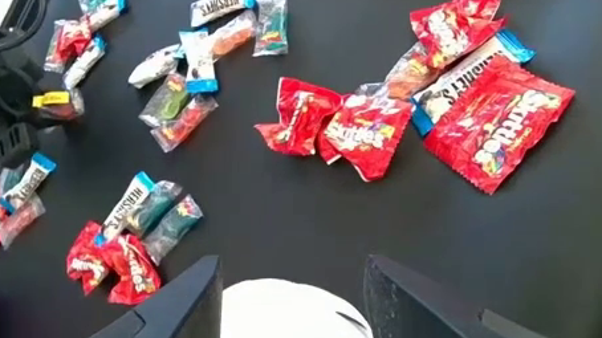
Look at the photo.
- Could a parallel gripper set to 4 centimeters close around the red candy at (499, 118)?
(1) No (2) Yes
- 1
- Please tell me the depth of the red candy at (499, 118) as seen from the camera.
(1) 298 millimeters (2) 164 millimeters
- 1
